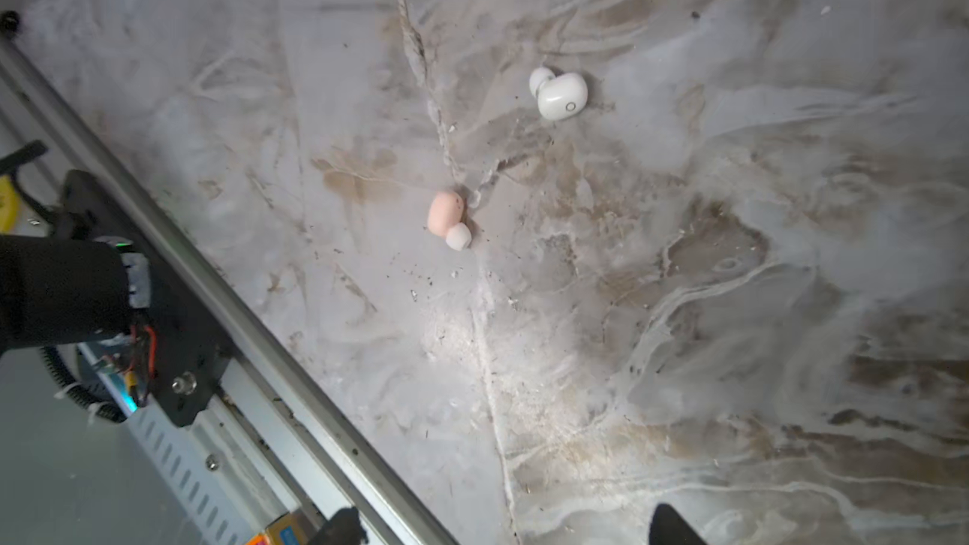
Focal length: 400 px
Input: Seen in this image, does the gripper lie right or left of the pink earbud near (446, 211)?
Output: right
Input: Determine whether the gripper fingers lie to the left or right of the white earbud near (556, 95) in image coordinates.
Output: left
Input: Which way in the image, up or down, should the robot move the white earbud near (556, 95) to put it at the pink earbud near (446, 211)?
Output: down
